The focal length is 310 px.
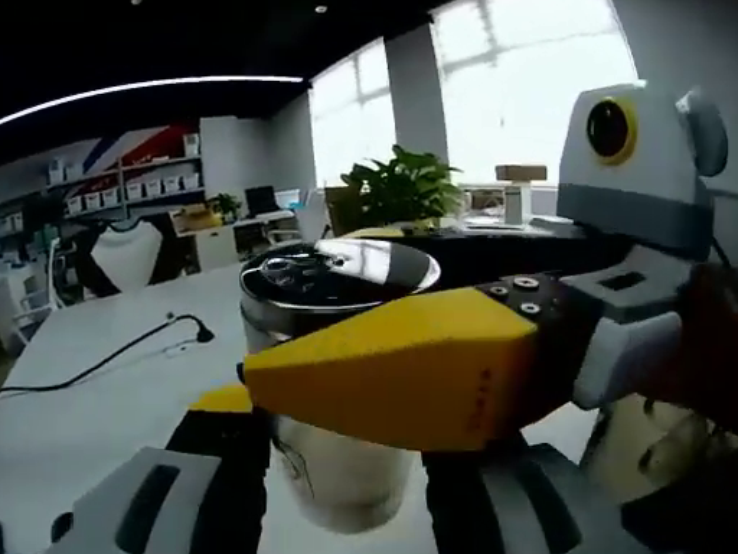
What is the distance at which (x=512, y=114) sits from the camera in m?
1.945

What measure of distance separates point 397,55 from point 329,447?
130.61 inches

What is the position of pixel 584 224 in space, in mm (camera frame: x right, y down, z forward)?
(91, -20, 103)

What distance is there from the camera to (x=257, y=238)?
383.4 centimetres

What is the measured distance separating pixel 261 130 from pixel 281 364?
19.262 feet

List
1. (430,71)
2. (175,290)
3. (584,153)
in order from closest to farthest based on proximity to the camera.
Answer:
(584,153) < (175,290) < (430,71)

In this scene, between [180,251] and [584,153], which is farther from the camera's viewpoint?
[180,251]

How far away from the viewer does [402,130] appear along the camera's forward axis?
2.777 m

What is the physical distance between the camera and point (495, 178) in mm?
2259

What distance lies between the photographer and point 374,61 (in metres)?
2.799

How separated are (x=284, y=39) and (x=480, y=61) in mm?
2302

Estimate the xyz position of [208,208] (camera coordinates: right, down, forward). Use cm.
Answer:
(-165.3, -68.5, 275.4)

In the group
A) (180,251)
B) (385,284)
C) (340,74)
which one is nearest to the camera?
(385,284)

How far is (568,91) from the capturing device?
5.003 feet

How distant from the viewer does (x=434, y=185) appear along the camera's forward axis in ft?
2.815

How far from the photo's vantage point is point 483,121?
2161 mm

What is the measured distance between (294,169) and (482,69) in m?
3.429

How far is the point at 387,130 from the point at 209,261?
2292 millimetres

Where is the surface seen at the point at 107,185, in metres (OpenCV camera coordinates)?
(-4.147, -1.362, 3.313)

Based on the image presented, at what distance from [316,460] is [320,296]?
0.183ft

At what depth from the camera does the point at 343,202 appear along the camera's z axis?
1.001 meters

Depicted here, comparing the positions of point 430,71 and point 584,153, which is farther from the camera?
point 430,71

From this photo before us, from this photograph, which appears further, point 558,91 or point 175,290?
point 558,91
